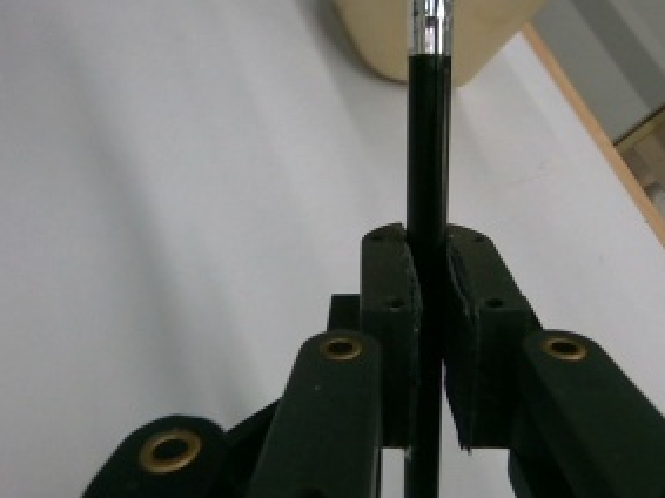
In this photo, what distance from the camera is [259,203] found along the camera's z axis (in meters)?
0.18

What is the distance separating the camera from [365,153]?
0.751ft

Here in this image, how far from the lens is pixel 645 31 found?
1212 millimetres

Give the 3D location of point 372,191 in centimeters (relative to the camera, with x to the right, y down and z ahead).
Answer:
(1.8, -2.5, 21.8)

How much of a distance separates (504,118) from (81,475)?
0.957ft

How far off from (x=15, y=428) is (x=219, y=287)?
0.199 feet

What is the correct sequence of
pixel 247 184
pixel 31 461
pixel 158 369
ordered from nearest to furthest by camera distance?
pixel 31 461
pixel 158 369
pixel 247 184

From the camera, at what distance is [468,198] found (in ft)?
0.82

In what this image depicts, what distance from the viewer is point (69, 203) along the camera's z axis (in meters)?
0.15

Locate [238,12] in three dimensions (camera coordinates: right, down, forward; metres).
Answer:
(-0.042, -0.108, 0.235)

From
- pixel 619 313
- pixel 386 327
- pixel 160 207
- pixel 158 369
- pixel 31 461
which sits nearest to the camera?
pixel 386 327

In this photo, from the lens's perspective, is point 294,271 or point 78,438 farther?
point 294,271

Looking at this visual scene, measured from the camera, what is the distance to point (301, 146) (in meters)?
0.21

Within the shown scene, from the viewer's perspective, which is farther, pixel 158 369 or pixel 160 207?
pixel 160 207

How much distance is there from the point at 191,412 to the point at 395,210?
0.392 ft

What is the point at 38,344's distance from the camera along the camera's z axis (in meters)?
0.13

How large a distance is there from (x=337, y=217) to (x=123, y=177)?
76mm

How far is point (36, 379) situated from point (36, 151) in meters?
0.07

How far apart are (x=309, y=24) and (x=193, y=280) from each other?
164mm

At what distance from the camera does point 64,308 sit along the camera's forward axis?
0.445 feet

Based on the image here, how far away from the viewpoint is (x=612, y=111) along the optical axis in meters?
1.31

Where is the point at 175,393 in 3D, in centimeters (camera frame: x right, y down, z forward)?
(-4.0, 3.7, 13.7)

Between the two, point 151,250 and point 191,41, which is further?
point 191,41
